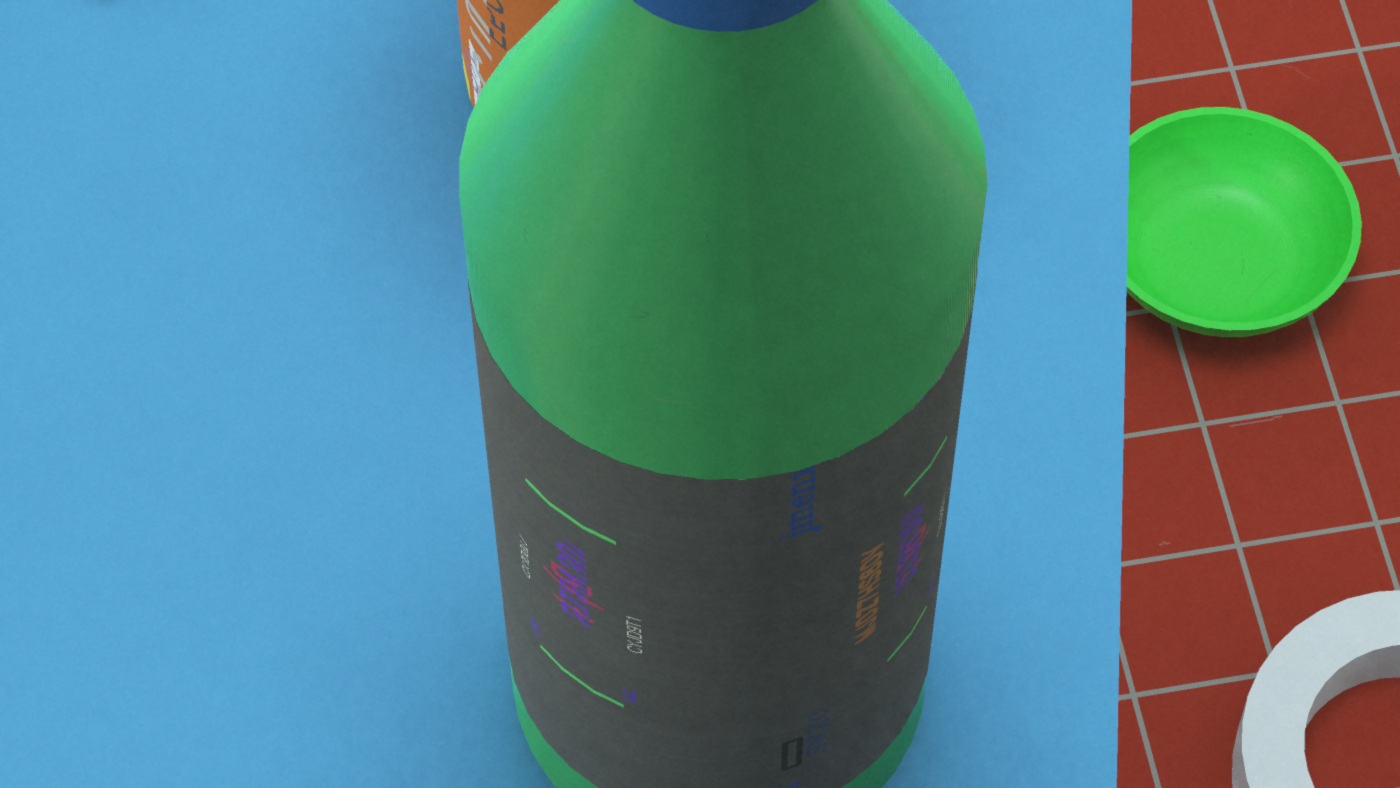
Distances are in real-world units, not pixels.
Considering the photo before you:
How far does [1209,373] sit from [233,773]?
0.678 meters

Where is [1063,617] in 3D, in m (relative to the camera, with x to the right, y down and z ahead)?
(0.061, 0.037, 0.578)

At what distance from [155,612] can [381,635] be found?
0.038 metres

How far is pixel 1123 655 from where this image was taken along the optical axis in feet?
3.722

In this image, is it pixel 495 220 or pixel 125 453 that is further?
pixel 125 453

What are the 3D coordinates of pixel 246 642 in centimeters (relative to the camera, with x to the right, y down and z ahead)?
(-7.5, 4.1, 57.5)

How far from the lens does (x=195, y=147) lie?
62.7 cm

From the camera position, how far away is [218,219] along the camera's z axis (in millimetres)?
619

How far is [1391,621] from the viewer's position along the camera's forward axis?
43.85 inches

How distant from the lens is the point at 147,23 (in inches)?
25.23

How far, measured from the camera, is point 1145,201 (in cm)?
121.6

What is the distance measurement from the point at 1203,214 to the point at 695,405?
2.650 ft

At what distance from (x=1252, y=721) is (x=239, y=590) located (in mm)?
578

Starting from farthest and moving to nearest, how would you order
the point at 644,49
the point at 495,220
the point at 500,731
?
the point at 500,731
the point at 495,220
the point at 644,49

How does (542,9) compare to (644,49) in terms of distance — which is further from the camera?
(542,9)

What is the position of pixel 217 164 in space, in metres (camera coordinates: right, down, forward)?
(-0.087, -0.041, 0.625)

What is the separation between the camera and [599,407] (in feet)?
1.446

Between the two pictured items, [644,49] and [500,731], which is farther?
[500,731]

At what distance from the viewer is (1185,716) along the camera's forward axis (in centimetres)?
112.3

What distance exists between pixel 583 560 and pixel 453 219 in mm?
151

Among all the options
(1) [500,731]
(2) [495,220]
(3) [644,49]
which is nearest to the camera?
(3) [644,49]

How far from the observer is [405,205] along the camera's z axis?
0.620 meters

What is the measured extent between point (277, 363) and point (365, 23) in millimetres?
75
